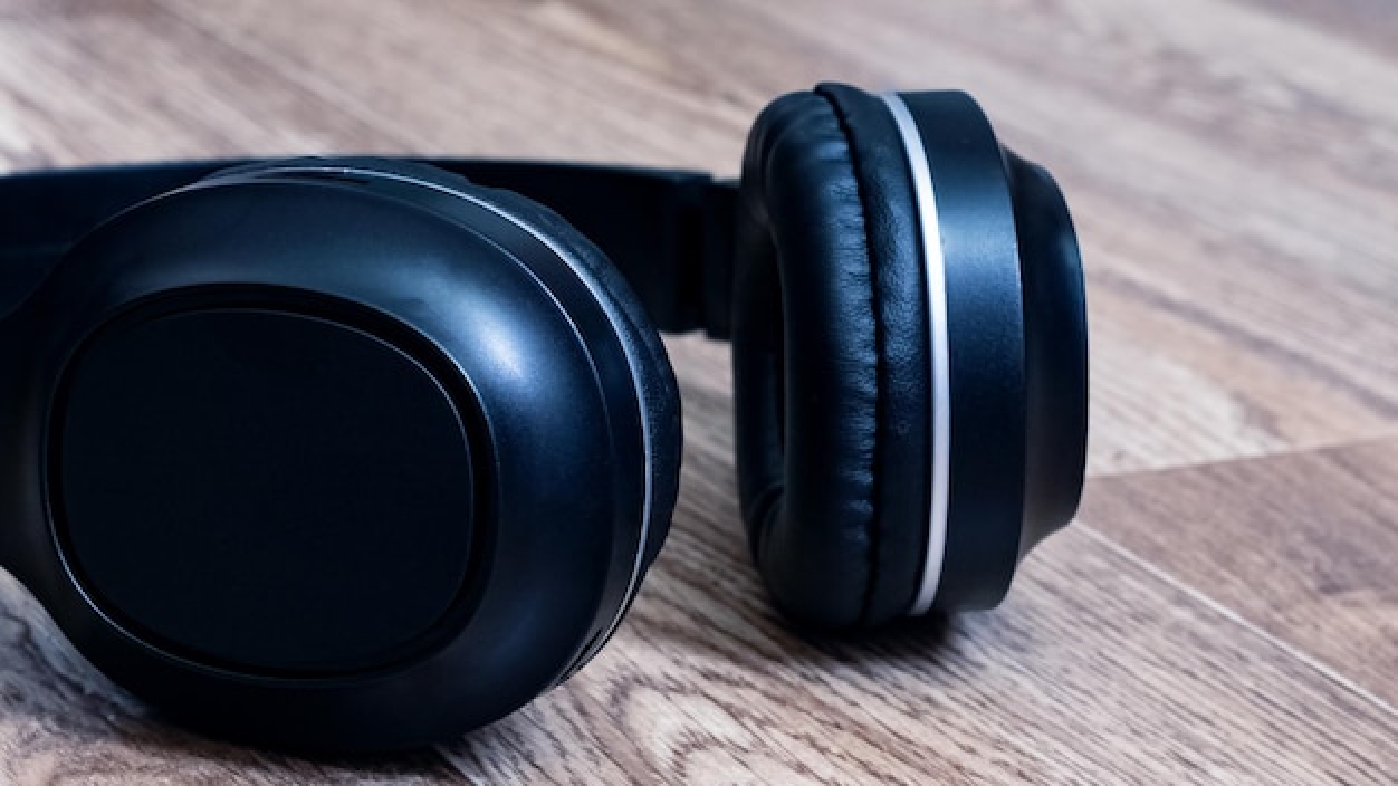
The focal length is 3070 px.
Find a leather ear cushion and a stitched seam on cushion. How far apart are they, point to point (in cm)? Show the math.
Leather ear cushion: at (831, 358), depth: about 45.2 cm
Stitched seam on cushion: at (876, 360), depth: about 45.2 cm
Gap across the image: about 0.7 cm
Depth gap = 45.2 - 45.2 = 0.0 cm
Total distance = sqrt(gap across the image^2 + depth gap^2) = sqrt(0.7^2 + 0.0^2) = 0.7 cm
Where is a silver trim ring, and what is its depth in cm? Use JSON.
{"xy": [939, 349], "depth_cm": 44.9}
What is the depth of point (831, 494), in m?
0.456
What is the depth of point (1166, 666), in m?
0.491
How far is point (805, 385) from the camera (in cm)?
45.6
